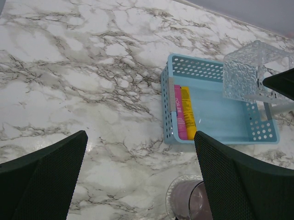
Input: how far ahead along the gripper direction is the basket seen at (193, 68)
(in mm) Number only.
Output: 312
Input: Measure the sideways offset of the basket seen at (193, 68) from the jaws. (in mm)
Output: 125 right
